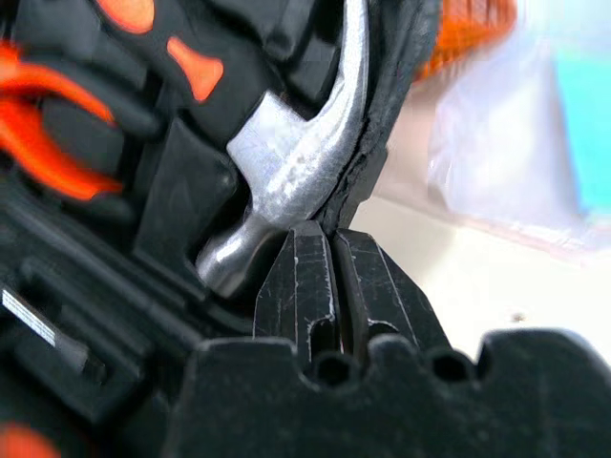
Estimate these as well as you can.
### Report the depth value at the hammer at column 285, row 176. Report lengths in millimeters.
117 mm

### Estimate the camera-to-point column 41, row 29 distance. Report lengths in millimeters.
142 mm

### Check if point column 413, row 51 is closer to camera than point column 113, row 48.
yes

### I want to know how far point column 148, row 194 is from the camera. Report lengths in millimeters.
150 mm

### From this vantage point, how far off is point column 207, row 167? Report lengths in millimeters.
131 mm

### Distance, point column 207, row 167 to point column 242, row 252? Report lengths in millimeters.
32 mm

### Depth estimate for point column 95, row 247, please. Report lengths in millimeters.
149 mm

